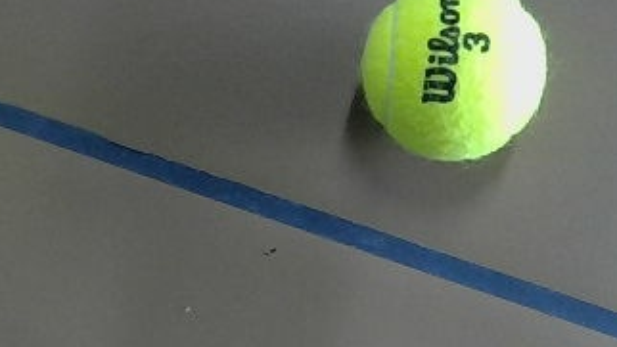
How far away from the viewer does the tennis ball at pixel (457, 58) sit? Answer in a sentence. The range from the camera to the tennis ball at pixel (457, 58) is 30 centimeters.
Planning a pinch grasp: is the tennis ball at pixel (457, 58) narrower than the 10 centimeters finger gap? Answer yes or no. yes
